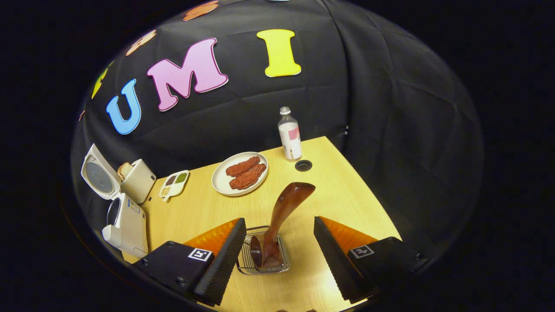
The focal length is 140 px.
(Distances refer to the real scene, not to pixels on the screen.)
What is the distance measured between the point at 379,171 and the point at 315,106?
0.542 meters

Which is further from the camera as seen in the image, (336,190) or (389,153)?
(389,153)

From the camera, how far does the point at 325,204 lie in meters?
0.303

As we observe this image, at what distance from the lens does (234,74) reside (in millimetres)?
441

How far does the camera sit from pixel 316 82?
55.5cm

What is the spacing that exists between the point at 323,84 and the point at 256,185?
0.609 m

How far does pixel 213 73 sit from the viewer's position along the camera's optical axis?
40.6 cm

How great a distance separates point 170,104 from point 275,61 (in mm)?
506

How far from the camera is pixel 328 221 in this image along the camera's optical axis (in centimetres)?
12.2

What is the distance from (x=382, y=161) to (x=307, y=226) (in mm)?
613

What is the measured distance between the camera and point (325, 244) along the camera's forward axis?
0.096 metres

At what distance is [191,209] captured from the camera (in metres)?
0.364

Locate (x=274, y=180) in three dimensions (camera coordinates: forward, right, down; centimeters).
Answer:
(41.4, -1.3, 7.2)

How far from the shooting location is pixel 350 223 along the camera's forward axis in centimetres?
24.3

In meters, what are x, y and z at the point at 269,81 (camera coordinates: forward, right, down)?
(0.502, -0.037, -0.380)

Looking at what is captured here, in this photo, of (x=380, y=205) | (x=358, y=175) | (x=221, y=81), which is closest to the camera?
(x=380, y=205)

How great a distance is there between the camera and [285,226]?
0.278m

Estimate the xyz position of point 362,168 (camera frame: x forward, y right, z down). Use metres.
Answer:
(0.746, 0.525, 0.062)

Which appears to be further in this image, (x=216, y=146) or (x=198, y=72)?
(x=216, y=146)

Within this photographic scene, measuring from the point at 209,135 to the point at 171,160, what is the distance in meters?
0.294

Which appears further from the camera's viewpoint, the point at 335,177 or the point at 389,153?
the point at 389,153

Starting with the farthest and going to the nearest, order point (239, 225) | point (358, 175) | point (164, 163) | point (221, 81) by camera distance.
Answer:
point (164, 163)
point (221, 81)
point (358, 175)
point (239, 225)

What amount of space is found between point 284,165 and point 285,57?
1.730 feet
